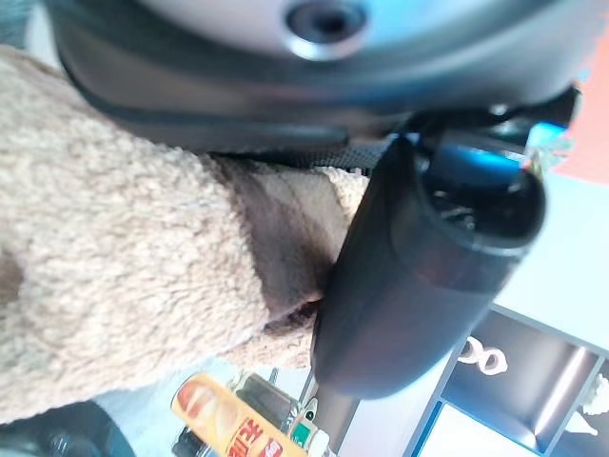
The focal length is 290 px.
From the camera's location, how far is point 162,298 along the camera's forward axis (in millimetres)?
68

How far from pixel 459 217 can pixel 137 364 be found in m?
0.078

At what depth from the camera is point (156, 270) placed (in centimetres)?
6.6

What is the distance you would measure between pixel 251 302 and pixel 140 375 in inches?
1.21

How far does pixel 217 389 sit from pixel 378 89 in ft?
1.438

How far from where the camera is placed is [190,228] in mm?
67

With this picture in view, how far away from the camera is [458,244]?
5.1 cm

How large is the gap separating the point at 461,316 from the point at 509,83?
0.146 ft

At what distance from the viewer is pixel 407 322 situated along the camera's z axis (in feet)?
0.209

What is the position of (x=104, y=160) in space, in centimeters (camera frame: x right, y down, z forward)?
(-4.5, -1.7, 6.0)

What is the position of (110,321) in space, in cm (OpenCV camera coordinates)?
(-4.6, 1.8, 6.3)

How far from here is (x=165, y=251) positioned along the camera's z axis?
0.066m

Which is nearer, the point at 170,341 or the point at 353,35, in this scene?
the point at 353,35

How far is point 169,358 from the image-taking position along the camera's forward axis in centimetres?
7.1

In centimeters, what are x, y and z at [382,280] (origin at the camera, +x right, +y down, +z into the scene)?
(1.4, 0.9, 6.3)

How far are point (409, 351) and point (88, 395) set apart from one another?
75 millimetres

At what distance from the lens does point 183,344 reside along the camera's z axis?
2.80 inches

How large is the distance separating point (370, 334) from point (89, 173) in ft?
0.231

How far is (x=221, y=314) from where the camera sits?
72 millimetres

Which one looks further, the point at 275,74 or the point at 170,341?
the point at 170,341

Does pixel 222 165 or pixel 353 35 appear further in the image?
pixel 222 165
